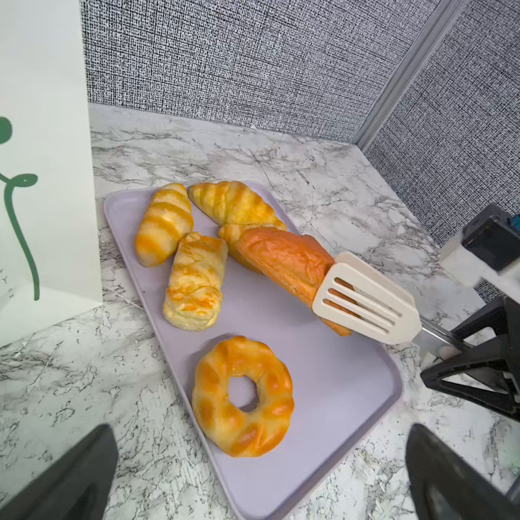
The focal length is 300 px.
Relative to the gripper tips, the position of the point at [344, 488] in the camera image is lower.
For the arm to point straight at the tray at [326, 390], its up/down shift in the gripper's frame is 18.4 cm down.
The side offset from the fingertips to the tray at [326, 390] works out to 8.2 cm right.
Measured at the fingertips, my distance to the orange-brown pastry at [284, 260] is 17.5 cm.
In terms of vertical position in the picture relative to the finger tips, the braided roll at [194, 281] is further up.
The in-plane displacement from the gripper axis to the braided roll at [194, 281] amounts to 6.4 cm left and 6.0 cm down.
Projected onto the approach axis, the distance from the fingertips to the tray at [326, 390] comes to 18.9 cm.
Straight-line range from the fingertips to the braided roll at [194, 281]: 22.9 cm.
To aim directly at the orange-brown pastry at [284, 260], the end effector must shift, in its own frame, down.
